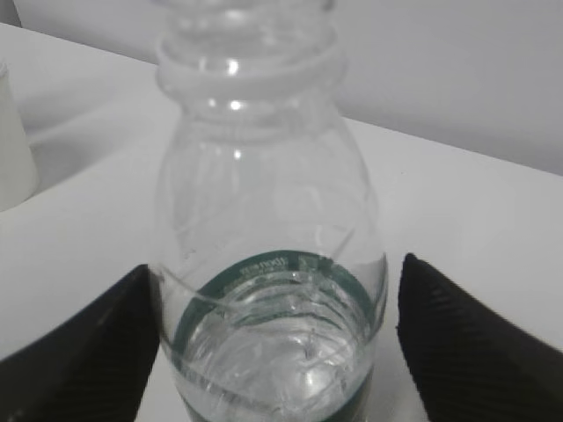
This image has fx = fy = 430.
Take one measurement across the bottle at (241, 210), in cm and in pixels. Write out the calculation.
True size ~ 15.4 cm
Edge pixels: (156, 210), (376, 210)
Apparent size = 376 - 156 = 220 px
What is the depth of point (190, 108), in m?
0.419
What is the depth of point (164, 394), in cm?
19.6
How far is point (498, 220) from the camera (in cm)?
27.3
